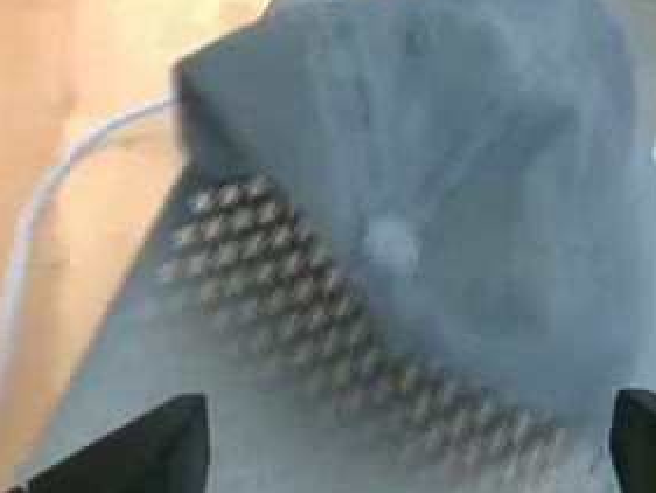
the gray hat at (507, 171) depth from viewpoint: 20.3cm
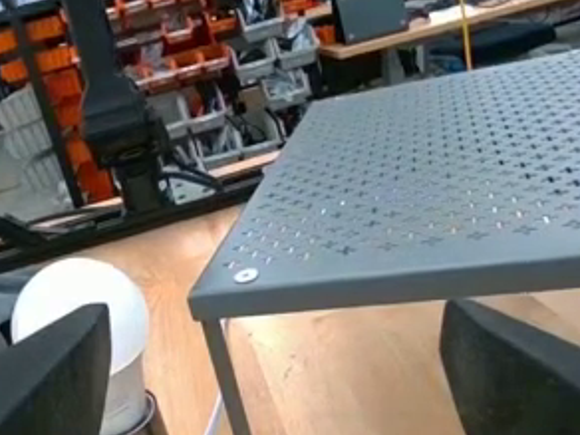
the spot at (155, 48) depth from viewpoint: 238.8cm
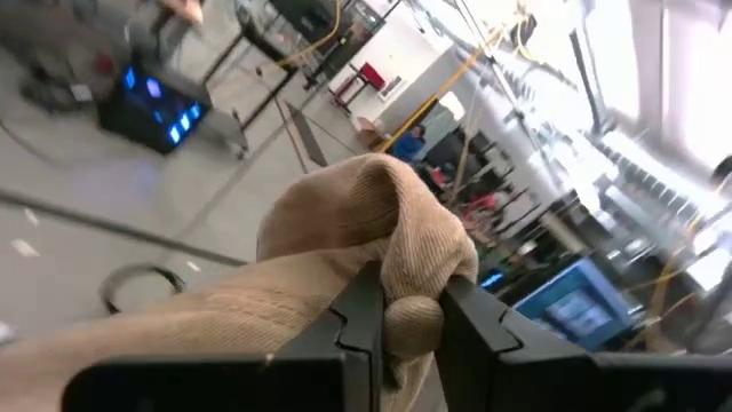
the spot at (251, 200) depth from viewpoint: 274.6cm
